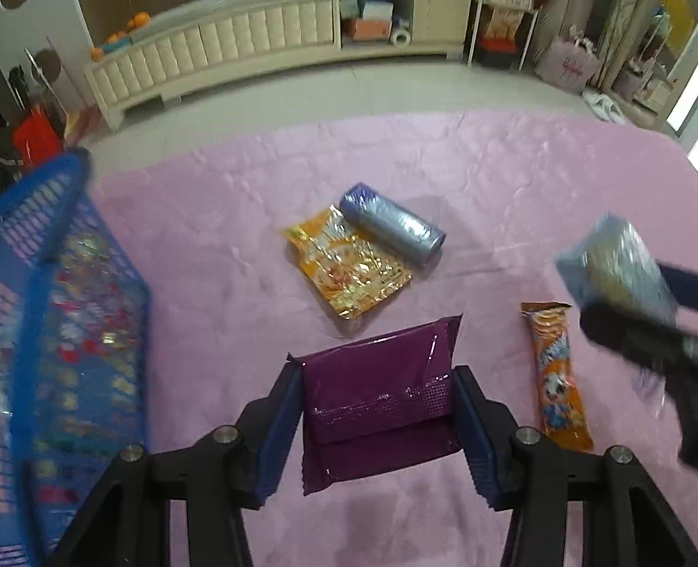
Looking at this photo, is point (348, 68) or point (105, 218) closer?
point (105, 218)

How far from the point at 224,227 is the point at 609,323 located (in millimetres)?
254

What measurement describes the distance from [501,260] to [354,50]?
4.369 feet

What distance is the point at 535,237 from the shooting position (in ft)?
0.764

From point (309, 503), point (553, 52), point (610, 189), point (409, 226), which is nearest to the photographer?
point (309, 503)

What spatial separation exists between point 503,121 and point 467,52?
50.72 inches

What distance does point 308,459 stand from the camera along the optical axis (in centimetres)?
9.9

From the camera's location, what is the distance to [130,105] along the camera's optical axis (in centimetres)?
108.4

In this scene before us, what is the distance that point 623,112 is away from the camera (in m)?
1.099

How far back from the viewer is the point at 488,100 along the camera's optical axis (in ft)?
3.484

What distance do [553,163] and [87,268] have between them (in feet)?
1.297

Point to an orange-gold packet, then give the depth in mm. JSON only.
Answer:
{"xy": [351, 272], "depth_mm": 219}

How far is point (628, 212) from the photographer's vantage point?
0.245 meters

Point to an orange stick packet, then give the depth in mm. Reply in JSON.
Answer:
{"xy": [557, 370], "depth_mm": 165}

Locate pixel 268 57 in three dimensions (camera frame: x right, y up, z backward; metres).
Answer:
(-0.346, 0.910, -1.101)

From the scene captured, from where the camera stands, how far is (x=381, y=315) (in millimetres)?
208

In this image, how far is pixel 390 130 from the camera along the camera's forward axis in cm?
29.9

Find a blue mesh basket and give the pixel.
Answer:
(17, 332)

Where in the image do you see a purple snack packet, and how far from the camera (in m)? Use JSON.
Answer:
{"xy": [378, 397], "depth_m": 0.104}

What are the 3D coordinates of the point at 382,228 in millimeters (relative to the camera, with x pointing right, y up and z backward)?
(23, 38, -227)

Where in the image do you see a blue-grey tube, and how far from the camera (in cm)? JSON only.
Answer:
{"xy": [394, 231], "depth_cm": 22.3}
